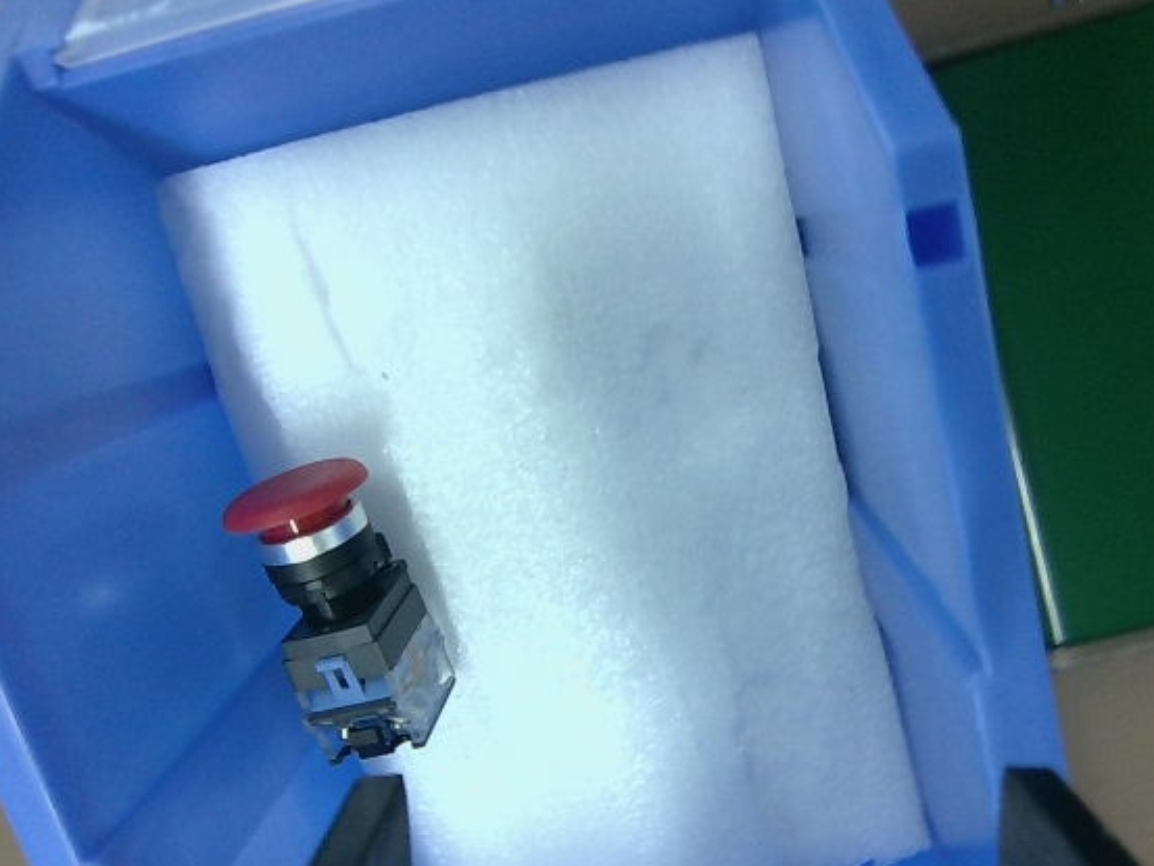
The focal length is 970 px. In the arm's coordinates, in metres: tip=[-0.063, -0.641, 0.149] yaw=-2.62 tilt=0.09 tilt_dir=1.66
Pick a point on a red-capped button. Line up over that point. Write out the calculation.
Red-capped button: at (293, 506)
Going straight down, the gripper lands at: (683, 574)
Offset right in the image ~ -0.098 m
Offset up in the image ~ 0.029 m
Image right, in the arm's axes = (cos(yaw), sin(yaw)) = (cos(-2.62), sin(-2.62)) = (-0.867, -0.498)
Image up, in the arm's axes = (-sin(yaw), cos(yaw)) = (0.498, -0.867)
Move = offset right * image right + offset up * image up = -0.098 * (-0.867, -0.498) + 0.029 * (0.498, -0.867) = (0.099, 0.024) m
Goal = tip + move = (-0.063, -0.641) + (0.099, 0.024) = (0.036, -0.617) m
Length of the move = sqrt(0.099**2 + 0.024**2) = 0.102 m
Lined up to begin with (within 0.02 m)? 0.102 >= 0.02, so no
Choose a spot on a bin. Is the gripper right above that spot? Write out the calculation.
Bin: at (167, 789)
Going straight down, the gripper lands at: (683, 574)
Offset right in the image ~ -0.121 m
Offset up in the image ~ -0.031 m
Image right, in the arm's axes = (cos(yaw), sin(yaw)) = (cos(-2.62), sin(-2.62)) = (-0.867, -0.498)
Image up, in the arm's axes = (-sin(yaw), cos(yaw)) = (0.498, -0.867)
Move = offset right * image right + offset up * image up = -0.121 * (-0.867, -0.498) + (-0.031) * (0.498, -0.867) = (0.089, 0.087) m
Goal = tip + move = (-0.063, -0.641) + (0.089, 0.087) = (0.026, -0.554) m
Length of the move = sqrt(0.089**2 + 0.087**2) = 0.124 m
Lined up (within 0.02 m)? 0.124 >= 0.02, so no
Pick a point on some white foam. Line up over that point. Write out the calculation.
White foam: at (524, 299)
Going straight down, the gripper lands at: (683, 574)
Offset right in the image ~ -0.042 m
Offset up in the image ~ 0.078 m
Image right, in the arm's axes = (cos(yaw), sin(yaw)) = (cos(-2.62), sin(-2.62)) = (-0.867, -0.498)
Image up, in the arm's axes = (-sin(yaw), cos(yaw)) = (0.498, -0.867)
Move = offset right * image right + offset up * image up = -0.042 * (-0.867, -0.498) + 0.078 * (0.498, -0.867) = (0.075, -0.047) m
Goal = tip + move = (-0.063, -0.641) + (0.075, -0.047) = (0.012, -0.688) m
Length of the move = sqrt(0.075**2 + (-0.047)**2) = 0.089 m
Lined up to begin with (within 0.02 m)? 0.089 >= 0.02, so no
